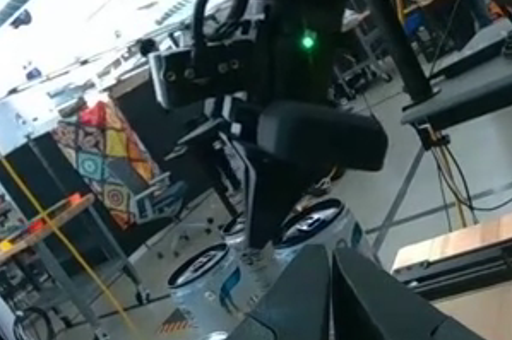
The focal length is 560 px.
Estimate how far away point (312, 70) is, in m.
0.33
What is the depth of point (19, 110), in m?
4.71
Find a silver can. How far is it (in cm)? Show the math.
Pixel: (214, 289)
Edges: (185, 315), (241, 265)
Apparent size = √((241 − 185)² + (315 − 265)²) = 75 px
Physical size ≈ 5.2 cm
Distance from the camera = focal length × physical size ÷ apparent size = 560 × 5.2 ÷ 75 = 38.8 cm
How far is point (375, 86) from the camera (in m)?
5.39
